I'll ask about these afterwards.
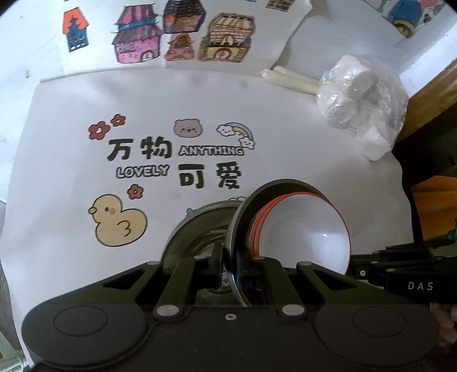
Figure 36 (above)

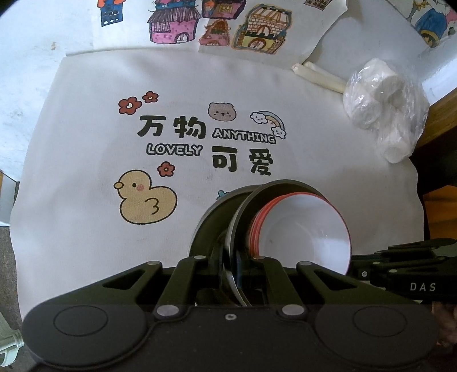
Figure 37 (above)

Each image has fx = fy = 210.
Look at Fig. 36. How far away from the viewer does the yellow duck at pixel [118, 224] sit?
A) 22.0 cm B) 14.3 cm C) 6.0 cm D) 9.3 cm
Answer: A) 22.0 cm
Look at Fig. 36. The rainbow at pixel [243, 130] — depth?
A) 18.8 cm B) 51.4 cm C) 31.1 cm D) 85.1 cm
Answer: C) 31.1 cm
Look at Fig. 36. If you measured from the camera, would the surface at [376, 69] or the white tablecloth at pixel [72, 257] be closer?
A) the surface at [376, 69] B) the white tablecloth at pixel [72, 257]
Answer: B) the white tablecloth at pixel [72, 257]
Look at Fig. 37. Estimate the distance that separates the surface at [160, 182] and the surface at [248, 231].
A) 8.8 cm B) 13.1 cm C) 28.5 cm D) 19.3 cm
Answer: B) 13.1 cm
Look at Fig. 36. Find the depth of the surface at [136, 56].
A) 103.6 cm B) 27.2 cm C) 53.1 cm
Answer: B) 27.2 cm
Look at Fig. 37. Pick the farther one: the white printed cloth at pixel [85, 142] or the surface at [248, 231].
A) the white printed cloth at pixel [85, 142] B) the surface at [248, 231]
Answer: A) the white printed cloth at pixel [85, 142]
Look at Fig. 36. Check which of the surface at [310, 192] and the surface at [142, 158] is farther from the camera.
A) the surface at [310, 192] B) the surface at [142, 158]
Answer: B) the surface at [142, 158]
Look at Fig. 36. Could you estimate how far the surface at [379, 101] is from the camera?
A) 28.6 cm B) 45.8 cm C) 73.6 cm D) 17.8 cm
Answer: A) 28.6 cm
